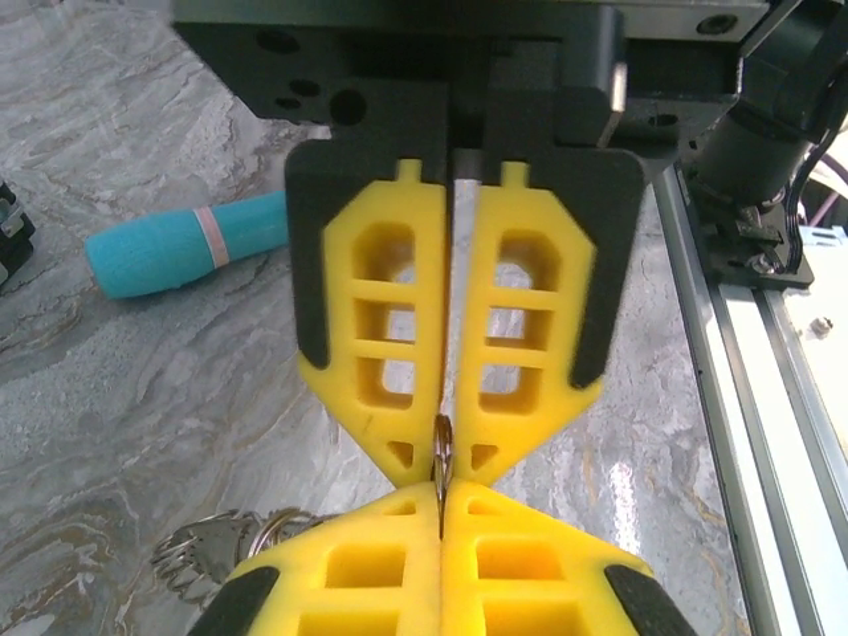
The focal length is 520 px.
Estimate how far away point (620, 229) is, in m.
0.083
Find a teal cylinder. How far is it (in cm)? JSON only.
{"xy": [186, 245], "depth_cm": 29.7}
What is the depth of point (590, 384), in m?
0.091
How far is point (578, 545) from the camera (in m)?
0.068
